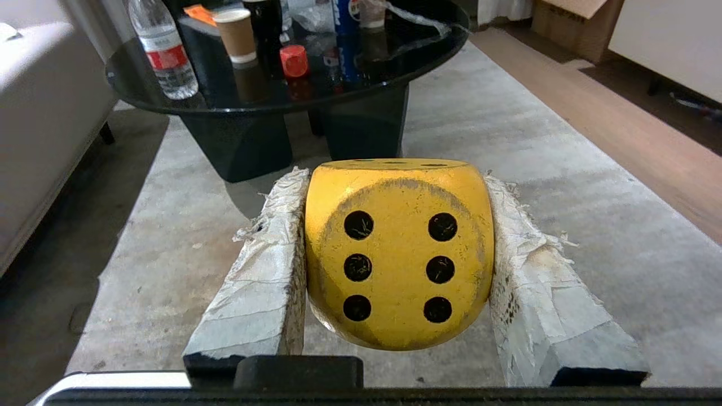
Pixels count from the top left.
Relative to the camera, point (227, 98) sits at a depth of 2.3 feet.
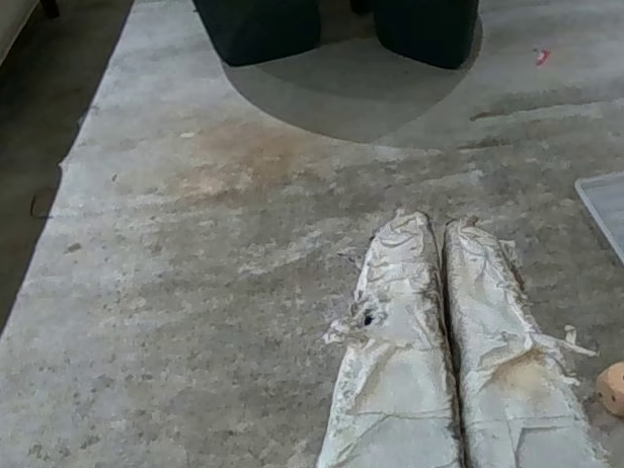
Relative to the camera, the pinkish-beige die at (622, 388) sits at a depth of 2.4 feet.
